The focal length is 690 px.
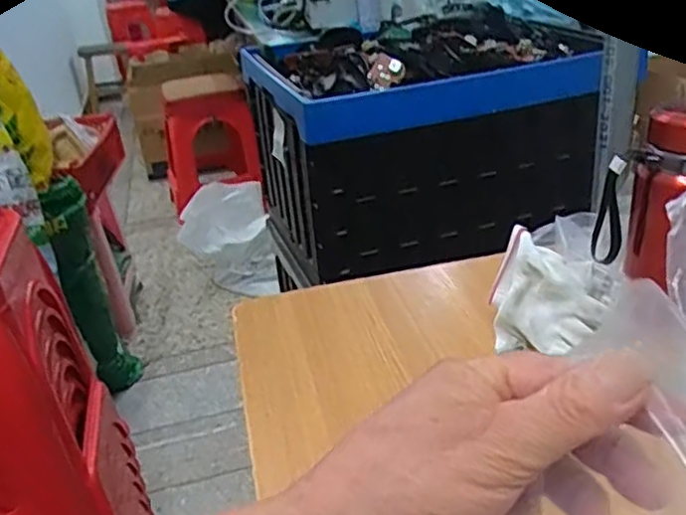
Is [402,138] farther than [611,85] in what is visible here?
Yes

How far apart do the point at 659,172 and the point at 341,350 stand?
0.35 metres

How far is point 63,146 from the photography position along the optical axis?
2240mm

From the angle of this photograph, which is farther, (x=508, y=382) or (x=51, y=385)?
(x=51, y=385)

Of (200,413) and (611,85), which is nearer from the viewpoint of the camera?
(611,85)

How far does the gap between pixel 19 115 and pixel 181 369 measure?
3.156ft

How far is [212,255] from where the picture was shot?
2.78 metres

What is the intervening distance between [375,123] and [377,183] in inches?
4.75

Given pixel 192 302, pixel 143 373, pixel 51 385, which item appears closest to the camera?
pixel 51 385

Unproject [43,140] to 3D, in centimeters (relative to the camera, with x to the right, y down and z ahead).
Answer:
(-89.5, -34.9, 205.6)

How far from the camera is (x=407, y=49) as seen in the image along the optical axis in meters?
1.32

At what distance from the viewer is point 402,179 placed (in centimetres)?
128.8

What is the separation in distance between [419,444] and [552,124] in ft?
4.06

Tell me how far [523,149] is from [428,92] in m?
0.27

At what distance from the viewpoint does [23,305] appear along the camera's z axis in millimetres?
1127

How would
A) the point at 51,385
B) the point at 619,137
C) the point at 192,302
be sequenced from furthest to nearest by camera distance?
1. the point at 192,302
2. the point at 51,385
3. the point at 619,137

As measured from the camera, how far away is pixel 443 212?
1.36 metres

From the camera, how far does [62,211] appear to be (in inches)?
80.44

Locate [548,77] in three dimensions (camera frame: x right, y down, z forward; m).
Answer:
(0.382, -0.335, 1.280)

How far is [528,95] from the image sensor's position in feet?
4.21

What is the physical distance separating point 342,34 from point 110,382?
1.26m

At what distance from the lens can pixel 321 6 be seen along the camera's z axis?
2.35 metres

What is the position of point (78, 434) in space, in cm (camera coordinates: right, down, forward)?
(-47.7, 31.9, 123.9)
